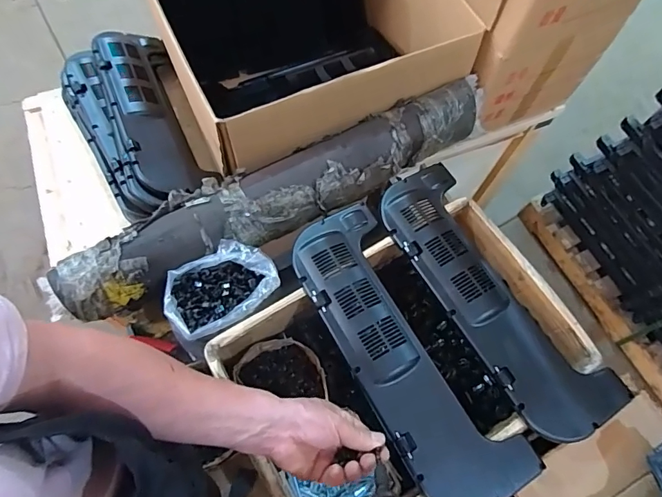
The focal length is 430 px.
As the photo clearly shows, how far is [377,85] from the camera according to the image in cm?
78.4

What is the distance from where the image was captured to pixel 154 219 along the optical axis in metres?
0.73

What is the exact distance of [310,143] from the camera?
82.0 cm

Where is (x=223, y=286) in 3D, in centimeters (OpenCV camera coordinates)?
(-17.9, 6.3, 71.6)

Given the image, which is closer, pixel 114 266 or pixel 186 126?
pixel 114 266

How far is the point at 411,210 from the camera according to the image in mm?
739

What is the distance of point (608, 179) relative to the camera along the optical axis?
137.0 centimetres

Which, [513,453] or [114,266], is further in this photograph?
[114,266]

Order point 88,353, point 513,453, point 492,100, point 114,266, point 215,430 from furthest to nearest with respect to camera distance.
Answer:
1. point 492,100
2. point 114,266
3. point 513,453
4. point 215,430
5. point 88,353

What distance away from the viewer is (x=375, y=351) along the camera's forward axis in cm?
63.5

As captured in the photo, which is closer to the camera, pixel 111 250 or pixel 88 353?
pixel 88 353

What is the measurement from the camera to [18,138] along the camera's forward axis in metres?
1.72

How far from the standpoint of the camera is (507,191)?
2.14 metres

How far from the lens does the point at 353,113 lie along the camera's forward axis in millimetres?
820

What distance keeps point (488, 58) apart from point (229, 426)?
794 mm

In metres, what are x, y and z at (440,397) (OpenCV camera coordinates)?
(0.157, 0.214, 0.621)

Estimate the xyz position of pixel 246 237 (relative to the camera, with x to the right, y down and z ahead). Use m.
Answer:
(-0.145, -0.019, 0.745)

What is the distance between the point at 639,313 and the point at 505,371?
108.6cm

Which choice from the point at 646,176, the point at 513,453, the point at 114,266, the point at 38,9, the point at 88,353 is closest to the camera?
the point at 88,353

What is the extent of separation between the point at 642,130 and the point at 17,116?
2.22 m

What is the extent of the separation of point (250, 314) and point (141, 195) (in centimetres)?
34.2

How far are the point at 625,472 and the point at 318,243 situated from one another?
575 mm

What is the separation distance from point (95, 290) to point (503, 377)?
24.94 inches
